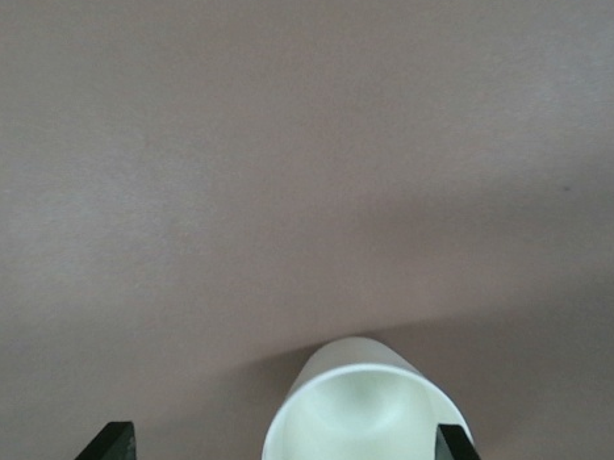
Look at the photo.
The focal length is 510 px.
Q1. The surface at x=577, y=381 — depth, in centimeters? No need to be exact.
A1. 26

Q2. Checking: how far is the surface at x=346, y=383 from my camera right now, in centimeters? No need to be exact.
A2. 26

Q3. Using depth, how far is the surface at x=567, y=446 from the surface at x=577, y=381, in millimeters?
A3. 35

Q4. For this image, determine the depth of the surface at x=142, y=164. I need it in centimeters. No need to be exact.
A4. 26

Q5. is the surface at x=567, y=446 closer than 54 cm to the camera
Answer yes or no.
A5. yes

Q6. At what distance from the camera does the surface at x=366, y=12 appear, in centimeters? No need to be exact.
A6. 25

